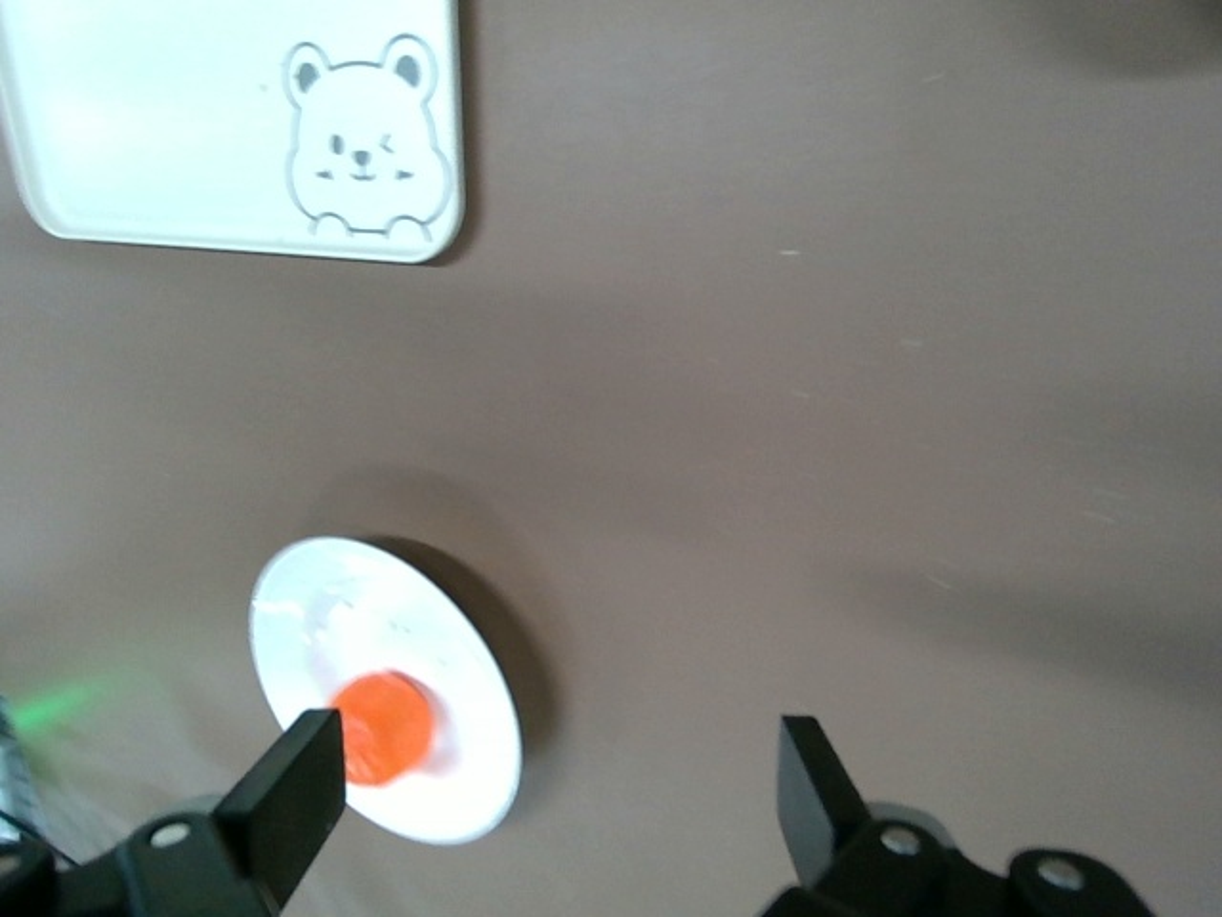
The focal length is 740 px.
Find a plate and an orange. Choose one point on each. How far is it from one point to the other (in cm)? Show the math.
Plate: at (314, 608), depth ≈ 52.5 cm
Orange: at (382, 725), depth ≈ 48.2 cm
Difference across the image ≈ 9.2 cm
Depth difference = 52.5 - 48.2 = 4.3 cm
Distance = √(difference across the image² + depth difference²) = √(9.2² + 4.3²) = 10.2 cm
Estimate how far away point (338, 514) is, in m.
0.51
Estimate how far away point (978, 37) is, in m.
0.28
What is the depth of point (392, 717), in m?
0.49
